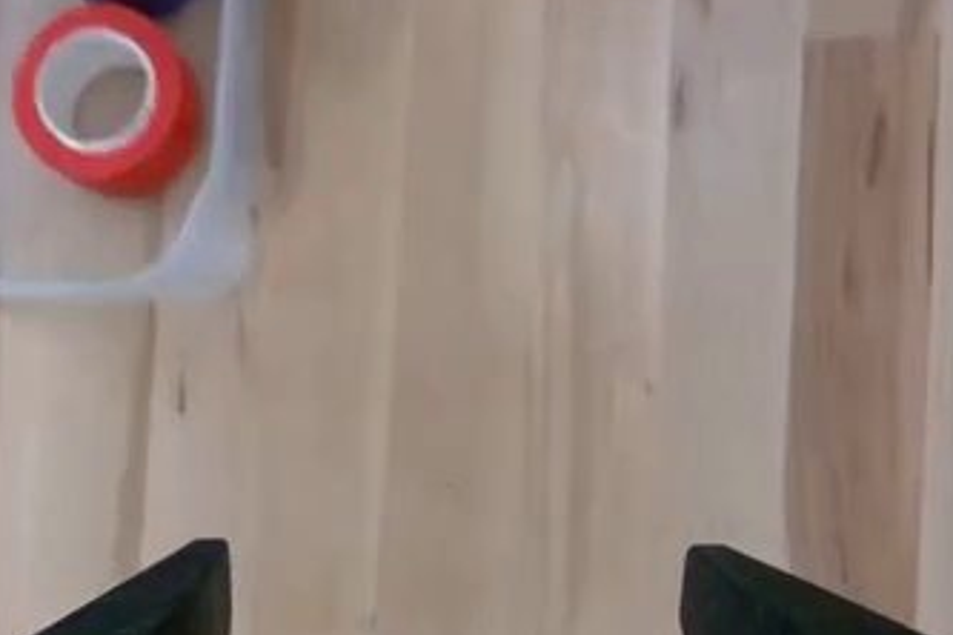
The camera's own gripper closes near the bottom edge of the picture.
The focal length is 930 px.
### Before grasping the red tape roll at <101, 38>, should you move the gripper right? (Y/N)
N.

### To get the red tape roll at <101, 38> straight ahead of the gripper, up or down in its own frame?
Up.

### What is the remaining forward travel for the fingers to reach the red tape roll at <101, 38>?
About 10.0 inches.

